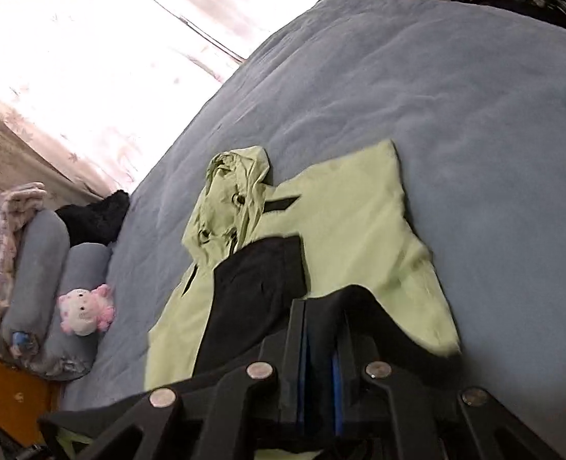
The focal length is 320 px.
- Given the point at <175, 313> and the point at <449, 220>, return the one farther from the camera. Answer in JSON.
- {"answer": "point at <175, 313>"}
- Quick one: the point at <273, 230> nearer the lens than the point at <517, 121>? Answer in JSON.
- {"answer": false}
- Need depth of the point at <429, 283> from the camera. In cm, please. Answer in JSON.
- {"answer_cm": 25.2}
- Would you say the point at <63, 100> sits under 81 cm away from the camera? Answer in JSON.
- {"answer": false}
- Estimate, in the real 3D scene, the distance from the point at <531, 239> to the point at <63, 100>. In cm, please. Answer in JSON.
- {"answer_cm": 170.8}
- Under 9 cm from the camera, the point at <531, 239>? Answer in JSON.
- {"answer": false}
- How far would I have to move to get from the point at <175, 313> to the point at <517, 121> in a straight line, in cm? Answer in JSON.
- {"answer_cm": 61.4}
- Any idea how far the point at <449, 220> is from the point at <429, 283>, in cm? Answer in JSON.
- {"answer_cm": 6.7}
